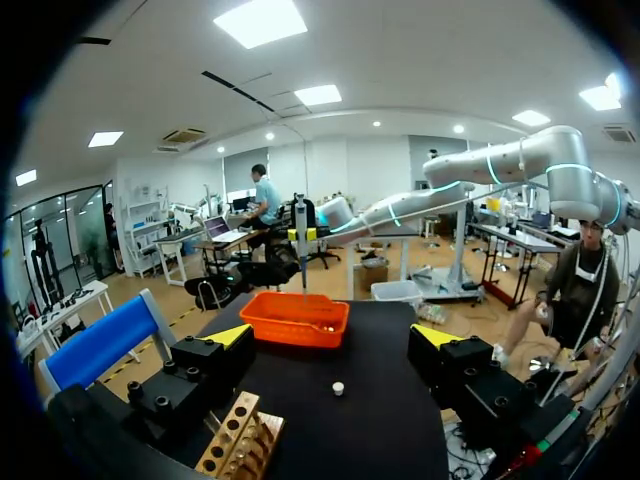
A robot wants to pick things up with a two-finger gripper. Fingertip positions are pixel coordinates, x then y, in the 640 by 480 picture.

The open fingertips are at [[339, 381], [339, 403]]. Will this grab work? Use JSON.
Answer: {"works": true}

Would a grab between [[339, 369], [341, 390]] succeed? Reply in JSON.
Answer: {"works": false, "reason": "finger_hits_object"}

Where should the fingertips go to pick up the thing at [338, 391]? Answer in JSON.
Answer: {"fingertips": [[328, 392], [348, 391]]}

